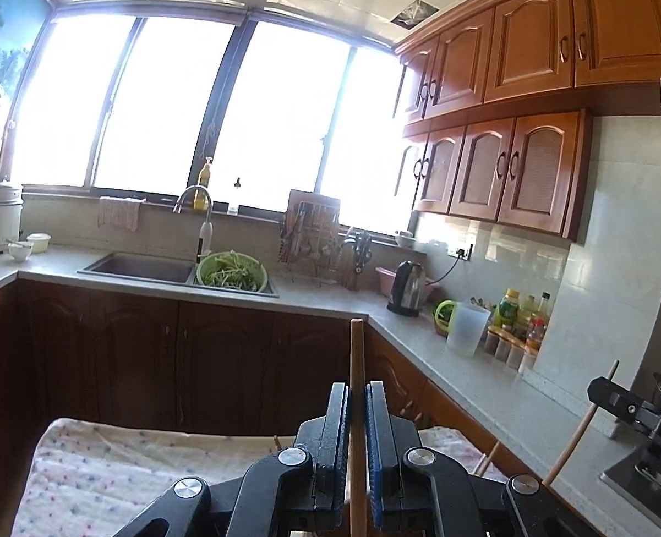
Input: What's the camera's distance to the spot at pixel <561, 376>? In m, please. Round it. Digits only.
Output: 0.78
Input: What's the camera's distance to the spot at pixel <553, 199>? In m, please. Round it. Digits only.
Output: 0.86
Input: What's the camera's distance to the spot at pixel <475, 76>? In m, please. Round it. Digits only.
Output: 1.10
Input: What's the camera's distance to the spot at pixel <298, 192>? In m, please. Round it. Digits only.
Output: 1.60
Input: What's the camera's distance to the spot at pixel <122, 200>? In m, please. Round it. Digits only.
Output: 1.43
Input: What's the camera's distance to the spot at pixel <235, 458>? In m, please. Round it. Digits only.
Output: 0.45
